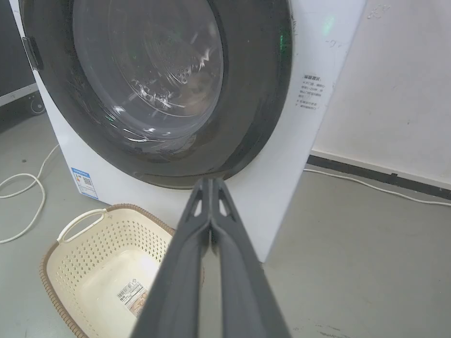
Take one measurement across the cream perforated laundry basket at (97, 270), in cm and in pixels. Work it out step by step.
True size ≈ 27.1 cm
Opposite edges: (72, 331), (125, 204)
Size in the image = √((125 - 72)² + (331 - 204)²) = 138 px
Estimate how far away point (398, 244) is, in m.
0.70
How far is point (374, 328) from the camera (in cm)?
52.5
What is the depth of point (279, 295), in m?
0.58
